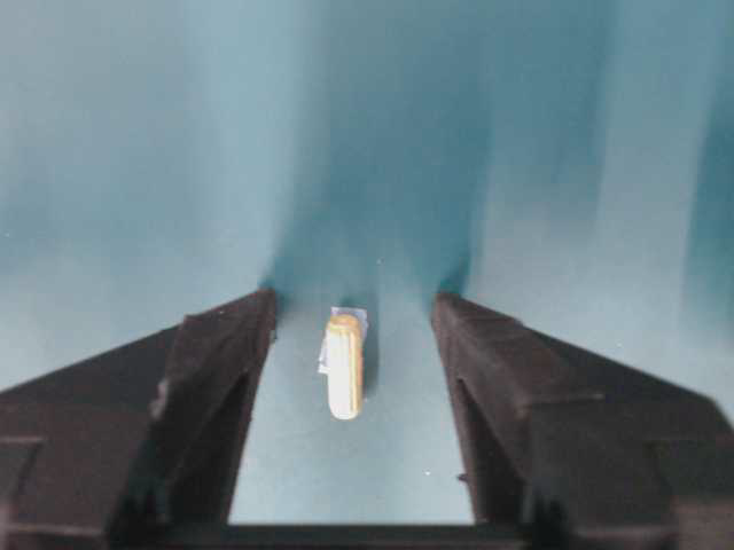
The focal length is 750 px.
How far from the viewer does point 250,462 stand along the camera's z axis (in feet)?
0.654

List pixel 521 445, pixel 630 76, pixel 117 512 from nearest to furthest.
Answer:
pixel 117 512
pixel 521 445
pixel 630 76

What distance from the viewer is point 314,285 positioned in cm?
17.8

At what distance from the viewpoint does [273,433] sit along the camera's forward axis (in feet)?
0.642

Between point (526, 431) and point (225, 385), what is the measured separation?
4.9cm

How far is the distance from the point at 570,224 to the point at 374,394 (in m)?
0.064

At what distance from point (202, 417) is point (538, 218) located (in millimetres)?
93

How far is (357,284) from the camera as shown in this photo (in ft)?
0.582

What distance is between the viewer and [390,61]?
0.156m

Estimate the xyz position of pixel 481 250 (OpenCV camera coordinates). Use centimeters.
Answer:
(2.7, -0.8, 17.2)

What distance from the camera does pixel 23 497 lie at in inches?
3.06

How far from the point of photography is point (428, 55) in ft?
0.511

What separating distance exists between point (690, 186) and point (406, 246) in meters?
0.064

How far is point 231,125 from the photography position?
0.164m

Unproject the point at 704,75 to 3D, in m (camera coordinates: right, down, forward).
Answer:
(0.071, -0.044, 0.155)

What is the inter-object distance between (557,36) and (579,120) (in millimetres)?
18

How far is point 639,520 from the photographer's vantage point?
0.255 feet

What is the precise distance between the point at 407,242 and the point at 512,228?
0.079 feet

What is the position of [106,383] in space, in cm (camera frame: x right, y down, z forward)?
(-3.3, 1.3, 9.6)

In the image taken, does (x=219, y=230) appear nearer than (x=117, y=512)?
No

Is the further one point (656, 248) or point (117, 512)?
point (656, 248)

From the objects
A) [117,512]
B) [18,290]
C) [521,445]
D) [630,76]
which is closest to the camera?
[117,512]

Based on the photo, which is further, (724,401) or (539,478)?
(724,401)
